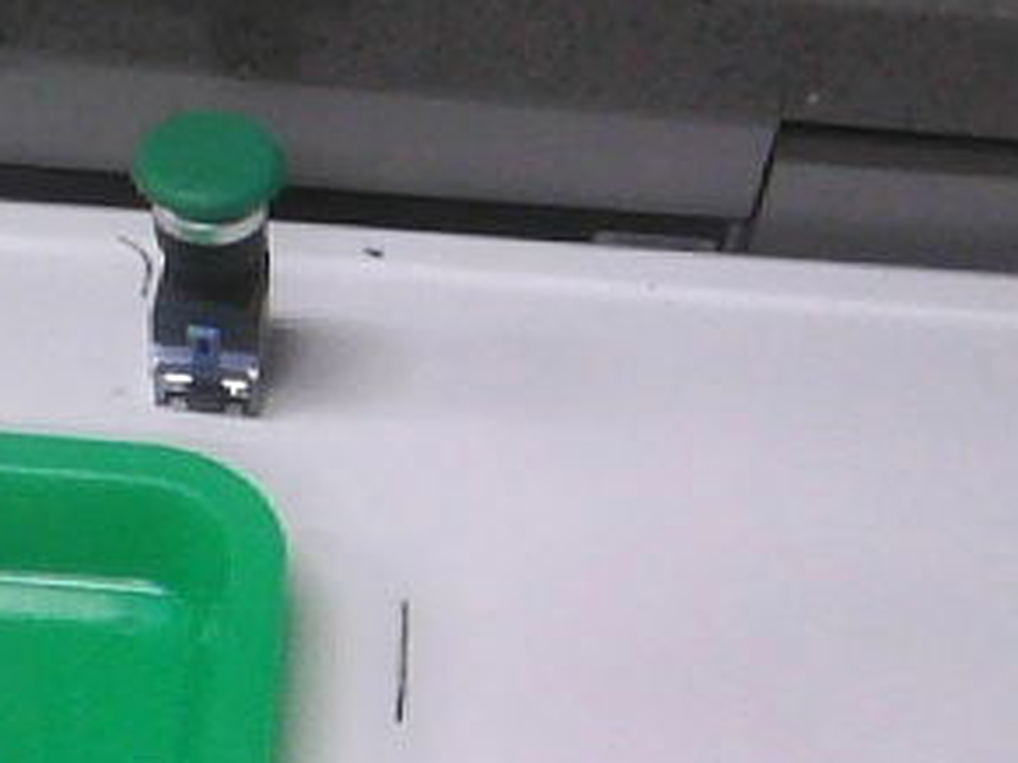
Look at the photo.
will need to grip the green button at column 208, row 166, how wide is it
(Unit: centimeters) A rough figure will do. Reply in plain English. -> 4 centimeters or so.
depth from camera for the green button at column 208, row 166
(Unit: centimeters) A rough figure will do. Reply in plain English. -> About 43 centimeters from the camera.
